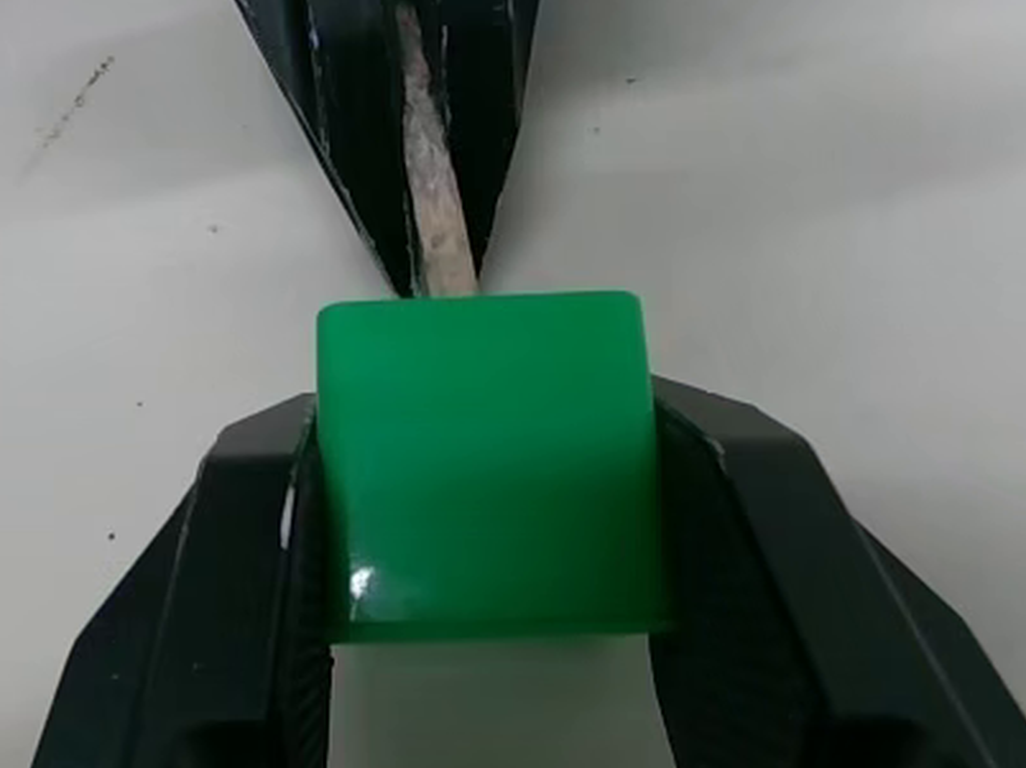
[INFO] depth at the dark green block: 81 millimeters
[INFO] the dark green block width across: 26 millimeters
